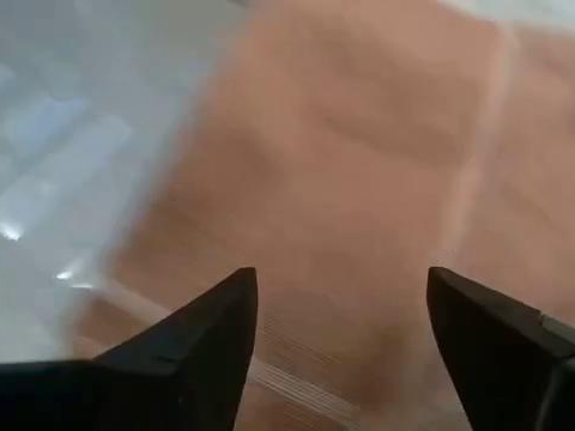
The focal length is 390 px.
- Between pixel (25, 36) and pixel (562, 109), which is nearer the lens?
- pixel (562, 109)
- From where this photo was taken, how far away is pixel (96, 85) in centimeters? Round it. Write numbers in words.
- twenty centimetres
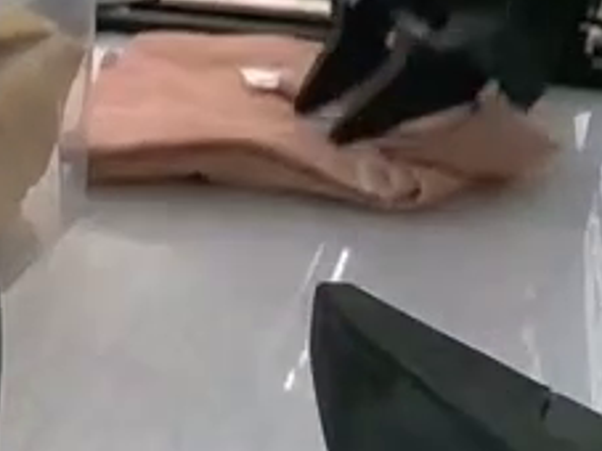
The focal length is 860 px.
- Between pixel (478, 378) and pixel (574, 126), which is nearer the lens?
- pixel (478, 378)
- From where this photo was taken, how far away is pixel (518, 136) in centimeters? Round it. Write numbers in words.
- fifty-one centimetres
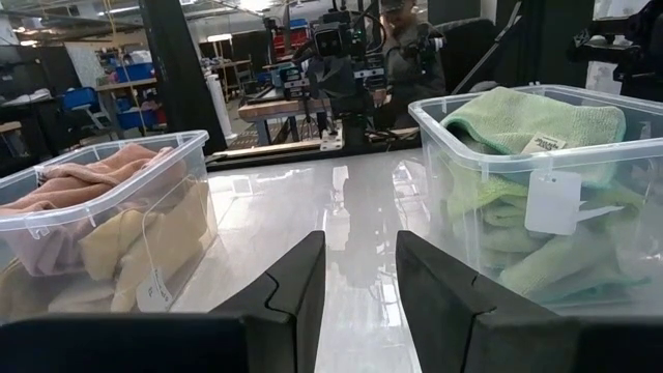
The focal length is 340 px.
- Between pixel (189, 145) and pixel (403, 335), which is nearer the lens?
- pixel (403, 335)
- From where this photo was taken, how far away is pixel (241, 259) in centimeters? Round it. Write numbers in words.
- forty-three centimetres
